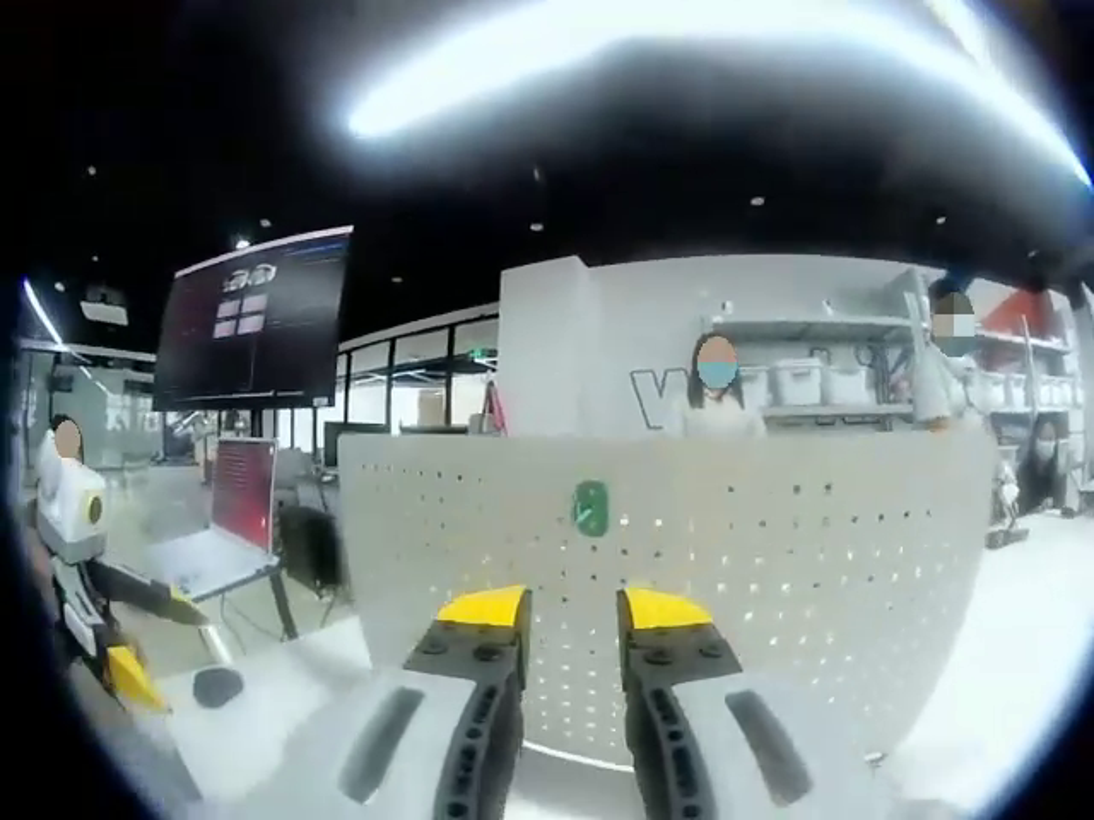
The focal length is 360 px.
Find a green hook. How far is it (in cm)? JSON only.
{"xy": [590, 508], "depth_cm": 27.4}
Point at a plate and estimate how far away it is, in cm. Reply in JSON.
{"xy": [770, 598], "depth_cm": 21.9}
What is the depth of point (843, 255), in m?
2.133
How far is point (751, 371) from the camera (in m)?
1.897
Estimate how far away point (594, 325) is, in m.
2.860
